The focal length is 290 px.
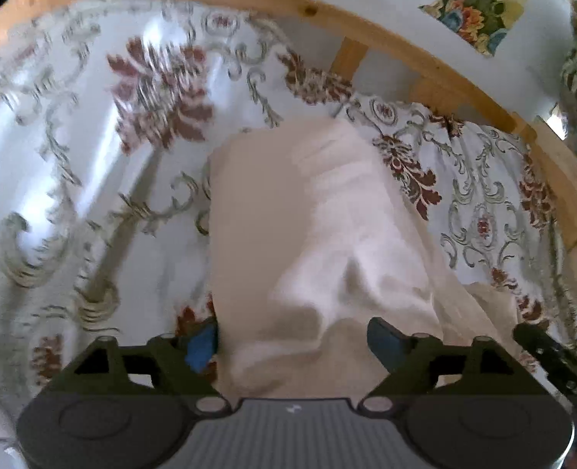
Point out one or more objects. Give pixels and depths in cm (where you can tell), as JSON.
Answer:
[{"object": "wooden bed rail", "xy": [438, 78], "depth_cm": 48.4}, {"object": "patterned bedspread", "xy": [81, 171], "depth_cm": 19.5}, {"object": "beige garment", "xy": [315, 232]}]

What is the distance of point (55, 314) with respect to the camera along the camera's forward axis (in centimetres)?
14.4

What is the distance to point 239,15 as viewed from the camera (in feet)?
1.216

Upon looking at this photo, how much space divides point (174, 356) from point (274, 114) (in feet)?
1.200

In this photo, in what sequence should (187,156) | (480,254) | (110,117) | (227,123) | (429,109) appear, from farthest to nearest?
(429,109) > (480,254) > (227,123) > (187,156) > (110,117)

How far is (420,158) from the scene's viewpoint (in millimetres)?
422

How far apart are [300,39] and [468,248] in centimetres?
47.0

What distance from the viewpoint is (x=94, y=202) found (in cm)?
19.6

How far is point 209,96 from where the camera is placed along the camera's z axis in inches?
12.62

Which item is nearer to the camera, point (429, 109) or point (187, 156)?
point (187, 156)

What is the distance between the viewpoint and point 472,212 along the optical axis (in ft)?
1.350

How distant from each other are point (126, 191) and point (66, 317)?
0.383ft

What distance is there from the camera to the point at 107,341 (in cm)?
8.1

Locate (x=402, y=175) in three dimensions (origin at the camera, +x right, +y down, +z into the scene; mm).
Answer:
(167, -88, 388)

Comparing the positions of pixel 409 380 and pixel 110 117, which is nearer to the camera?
pixel 409 380

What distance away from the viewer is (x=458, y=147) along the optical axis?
45.9cm

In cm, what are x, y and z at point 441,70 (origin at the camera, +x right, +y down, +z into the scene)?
(32.2, -35.6, 46.9)

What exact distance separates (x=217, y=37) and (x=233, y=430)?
1.484 ft
